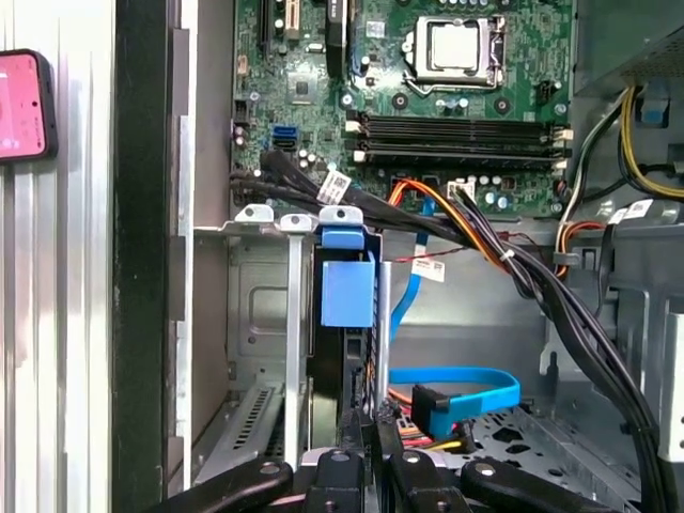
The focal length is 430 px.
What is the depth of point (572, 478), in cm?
22.9
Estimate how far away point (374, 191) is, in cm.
30.8
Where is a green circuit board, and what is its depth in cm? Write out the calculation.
Pixel: (283, 82)
Endpoints: (248, 108), (566, 108)
Apparent size = 566 − 248 = 318 px
Physical size ≈ 23.2 cm
Depth = focal length × physical size / apparent size = 430 × 23.2 / 318 = 31.4 cm
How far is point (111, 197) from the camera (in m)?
0.150
